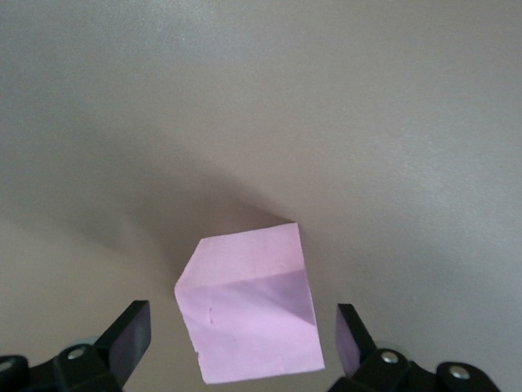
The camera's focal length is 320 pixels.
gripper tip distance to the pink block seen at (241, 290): 3.1 cm
